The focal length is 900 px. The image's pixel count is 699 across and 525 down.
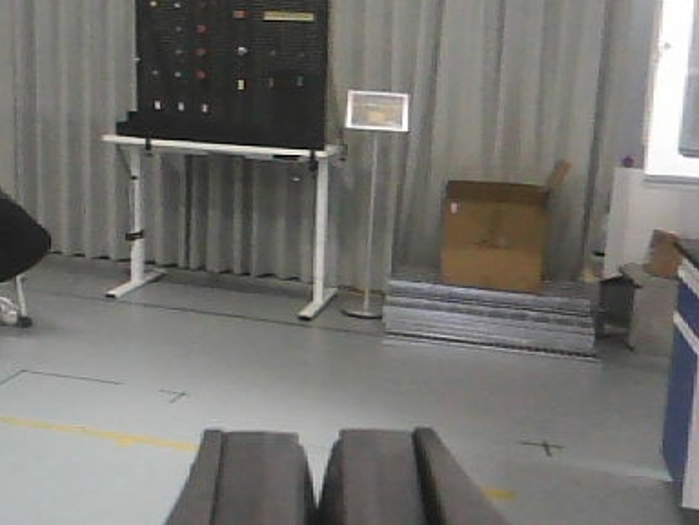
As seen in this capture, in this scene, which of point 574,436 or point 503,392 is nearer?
point 574,436

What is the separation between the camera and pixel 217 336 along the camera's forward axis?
13.265ft

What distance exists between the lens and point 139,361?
3.618 metres

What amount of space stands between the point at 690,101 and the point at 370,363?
167.9cm

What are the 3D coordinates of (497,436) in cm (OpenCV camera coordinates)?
(50.0, 59.1, 308.3)

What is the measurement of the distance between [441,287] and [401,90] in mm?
1145

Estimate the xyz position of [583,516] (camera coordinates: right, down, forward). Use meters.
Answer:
(0.643, 0.702, 2.530)

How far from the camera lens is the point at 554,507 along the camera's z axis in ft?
8.431

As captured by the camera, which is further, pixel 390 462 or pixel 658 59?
pixel 658 59

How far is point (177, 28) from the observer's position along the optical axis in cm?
435.5

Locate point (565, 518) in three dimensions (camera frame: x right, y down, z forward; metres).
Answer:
(0.588, 0.702, 2.510)

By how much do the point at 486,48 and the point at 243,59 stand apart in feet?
4.354

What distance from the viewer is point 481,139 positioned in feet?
16.038

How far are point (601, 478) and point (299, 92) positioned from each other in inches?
91.87

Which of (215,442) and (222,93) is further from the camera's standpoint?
(222,93)

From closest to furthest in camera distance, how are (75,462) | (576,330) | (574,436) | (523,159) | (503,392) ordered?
(75,462) < (574,436) < (503,392) < (576,330) < (523,159)

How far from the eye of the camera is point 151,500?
95.54 inches

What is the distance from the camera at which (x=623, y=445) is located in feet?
10.135

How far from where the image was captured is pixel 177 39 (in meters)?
4.363

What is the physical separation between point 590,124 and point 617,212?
1.561 ft

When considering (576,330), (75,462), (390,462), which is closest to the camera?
(390,462)

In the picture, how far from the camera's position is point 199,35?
170.83 inches

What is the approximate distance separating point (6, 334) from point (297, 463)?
4.062 m
